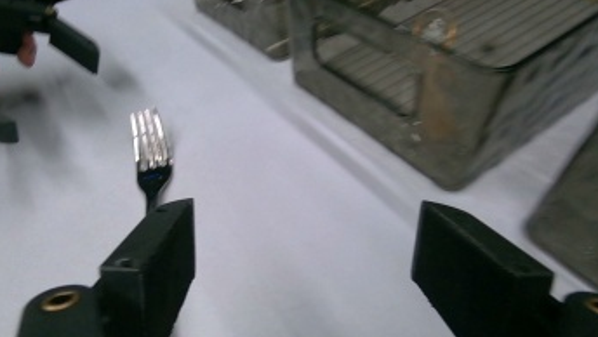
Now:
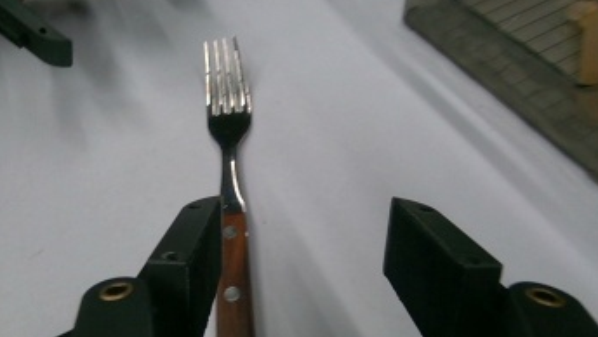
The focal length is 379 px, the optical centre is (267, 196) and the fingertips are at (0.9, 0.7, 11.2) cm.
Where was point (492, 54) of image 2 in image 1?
[356, 101]
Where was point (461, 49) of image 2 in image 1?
[336, 99]
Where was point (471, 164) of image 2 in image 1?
[347, 184]
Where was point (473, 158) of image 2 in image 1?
[348, 180]
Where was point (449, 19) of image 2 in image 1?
[324, 79]
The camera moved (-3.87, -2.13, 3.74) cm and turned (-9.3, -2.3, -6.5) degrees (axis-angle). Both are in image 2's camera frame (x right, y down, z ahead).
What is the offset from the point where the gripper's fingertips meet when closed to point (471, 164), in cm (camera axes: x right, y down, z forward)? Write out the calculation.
Match in image 1: (347, 184)
Lens distortion: small
With the camera's turn undone = (347, 184) rotated by (9.3, 2.3, 6.5) degrees = (369, 132)
Disparity in x = 369 − 471 = -102 px
Pixels from centre = 369 − 267 = 102 px
Depth = (focal length × move right − pixels from centre × move ahead) / disparity = (379 × (-3.87) − 102 × 3.74) / (-102) = (-1466.73 − 381.48) / (-102) = -1848.21 / (-102) = 18.1 cm
Right of the camera = (x − centre x) × depth / focal length = (471 − 267) × 18.1 / 379 = 9.7 cm
Down from the camera = (y − centre y) × depth / focal length = (164 − 196) × 18.1 / 379 = -1.5 cm
From the fingertips = (right, down, depth) − fingertips = (9.7, -1.5, 18.1) − (0.9, 0.7, 11.2) = (8.8, -2.2, 6.9) cm
Between the fingers? no
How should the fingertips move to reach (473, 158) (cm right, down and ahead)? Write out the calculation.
Match in image 1: (348, 180)
Lens distortion: small
With the camera's turn undone = (348, 180) rotated by (9.3, 2.3, 6.5) degrees = (371, 128)
Disparity in x = 371 − 473 = -102 px
Pixels from centre = 371 − 267 = 104 px
Depth = (focal length × move right − pixels from centre × move ahead) / disparity = (379 × (-3.87) − 104 × 3.74) / (-102) = (-1466.73 − 388.96) / (-102) = -1855.69 / (-102) = 18.2 cm
Right of the camera = (x − centre x) × depth / focal length = (473 − 267) × 18.2 / 379 = 9.9 cm
Down from the camera = (y − centre y) × depth / focal length = (158 − 196) × 18.2 / 379 = -1.8 cm
From the fingertips = (right, down, depth) − fingertips = (9.9, -1.8, 18.2) − (0.9, 0.7, 11.2) = (9.0, -2.5, 7.0) cm
Between the fingers? no
